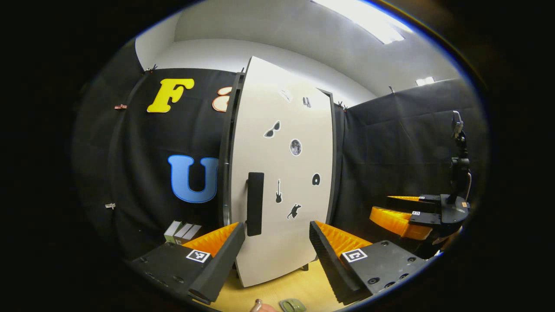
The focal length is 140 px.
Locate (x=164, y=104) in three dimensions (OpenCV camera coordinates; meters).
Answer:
(-0.739, -0.394, 0.628)

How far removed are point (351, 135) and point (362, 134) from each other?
0.416 feet

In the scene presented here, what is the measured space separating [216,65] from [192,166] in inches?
36.92

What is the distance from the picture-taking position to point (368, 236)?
765mm

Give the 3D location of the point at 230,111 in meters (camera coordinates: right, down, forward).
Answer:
(-0.142, -0.160, 0.390)

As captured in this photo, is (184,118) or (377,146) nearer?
(184,118)

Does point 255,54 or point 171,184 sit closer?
point 171,184

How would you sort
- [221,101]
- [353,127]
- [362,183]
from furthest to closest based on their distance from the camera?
1. [353,127]
2. [362,183]
3. [221,101]

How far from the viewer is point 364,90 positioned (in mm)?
1651

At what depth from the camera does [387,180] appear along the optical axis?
2.561ft

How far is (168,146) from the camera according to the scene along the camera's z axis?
25.06 inches

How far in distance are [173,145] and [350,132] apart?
144.1cm

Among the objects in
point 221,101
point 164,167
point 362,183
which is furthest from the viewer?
point 362,183

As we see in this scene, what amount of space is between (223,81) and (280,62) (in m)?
0.726

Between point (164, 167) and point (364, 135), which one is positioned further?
point (364, 135)

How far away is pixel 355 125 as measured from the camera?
45.26 inches

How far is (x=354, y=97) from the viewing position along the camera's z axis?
4.865ft

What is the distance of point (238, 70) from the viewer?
35.26 inches

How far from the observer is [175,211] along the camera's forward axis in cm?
61.0

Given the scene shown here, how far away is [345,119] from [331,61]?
46.42 inches

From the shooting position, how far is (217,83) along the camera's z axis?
0.781m

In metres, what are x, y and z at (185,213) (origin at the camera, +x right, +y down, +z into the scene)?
(-0.538, 0.377, 0.631)

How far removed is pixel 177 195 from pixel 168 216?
186 millimetres
